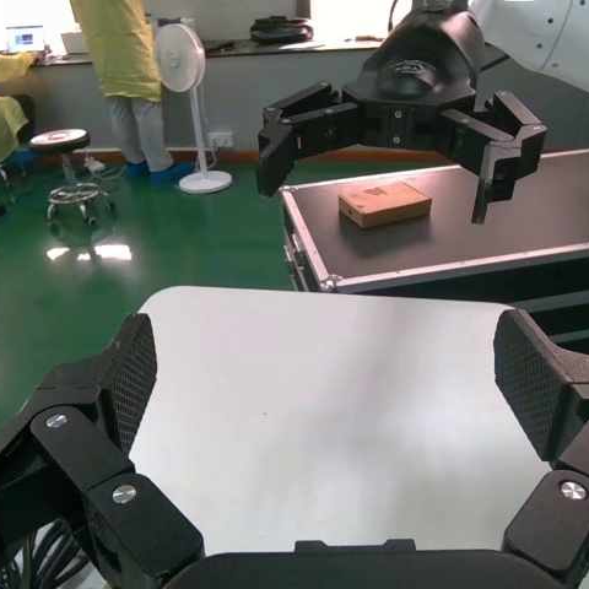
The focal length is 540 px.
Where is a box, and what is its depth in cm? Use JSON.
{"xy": [390, 203], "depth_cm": 164.7}
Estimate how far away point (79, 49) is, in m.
3.636
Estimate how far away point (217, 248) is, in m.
2.769
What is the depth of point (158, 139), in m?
3.432
